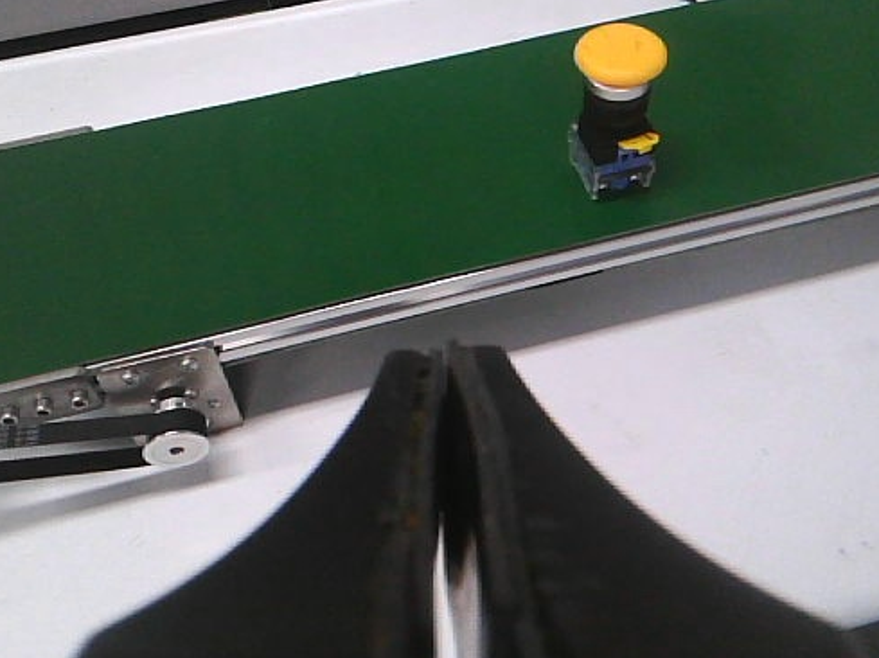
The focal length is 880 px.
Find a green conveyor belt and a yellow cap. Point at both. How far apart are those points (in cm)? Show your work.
Green conveyor belt: pixel (180, 227), depth ≈ 41.8 cm
Yellow cap: pixel (615, 54), depth ≈ 36.9 cm
Gap in the image plane ≈ 20.9 cm
Depth gap = 41.8 - 36.9 = 4.9 cm
Distance = √(gap in the image plane² + depth gap²) = √(20.9² + 4.9²) = 21.5 cm
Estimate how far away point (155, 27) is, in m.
0.645
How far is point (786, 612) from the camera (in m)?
0.062
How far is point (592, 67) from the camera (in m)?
0.369
